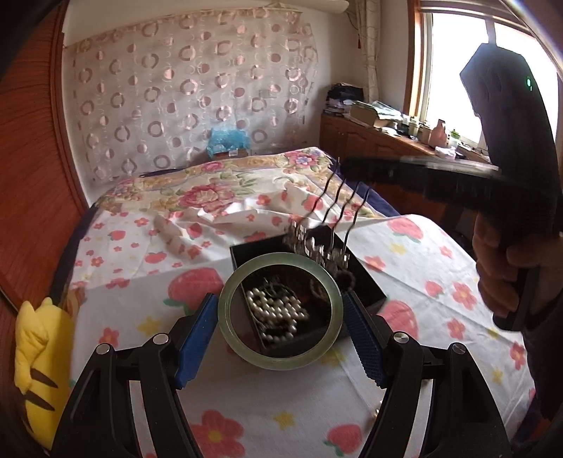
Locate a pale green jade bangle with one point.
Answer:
[225,310]

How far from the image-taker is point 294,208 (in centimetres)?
81.8

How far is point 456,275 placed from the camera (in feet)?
0.913

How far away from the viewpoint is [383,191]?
1528 mm

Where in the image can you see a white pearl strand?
[278,310]

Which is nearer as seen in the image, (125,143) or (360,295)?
(360,295)

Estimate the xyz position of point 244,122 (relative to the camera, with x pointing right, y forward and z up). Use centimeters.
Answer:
(-33.8, 176.6, 107.6)

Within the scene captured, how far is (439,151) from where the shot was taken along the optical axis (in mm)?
1011

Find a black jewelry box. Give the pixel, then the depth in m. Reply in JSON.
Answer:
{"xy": [366, 282], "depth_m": 0.214}

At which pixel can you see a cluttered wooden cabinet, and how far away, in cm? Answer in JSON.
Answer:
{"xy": [380, 137], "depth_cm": 140.1}

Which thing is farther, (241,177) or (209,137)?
(209,137)

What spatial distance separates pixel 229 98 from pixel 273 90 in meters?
0.405

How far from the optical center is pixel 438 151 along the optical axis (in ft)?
3.350

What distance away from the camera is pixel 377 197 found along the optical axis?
1033 millimetres

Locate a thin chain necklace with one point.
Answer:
[316, 243]

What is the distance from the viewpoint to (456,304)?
235 mm

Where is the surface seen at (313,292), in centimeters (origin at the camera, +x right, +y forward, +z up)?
(3.7, 24.0, -6.0)

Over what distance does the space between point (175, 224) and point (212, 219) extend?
0.149 meters

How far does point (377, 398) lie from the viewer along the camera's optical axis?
6.18 inches

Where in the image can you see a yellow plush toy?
(35, 348)

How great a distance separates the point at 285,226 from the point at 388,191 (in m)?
1.147

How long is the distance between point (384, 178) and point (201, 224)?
0.752 meters
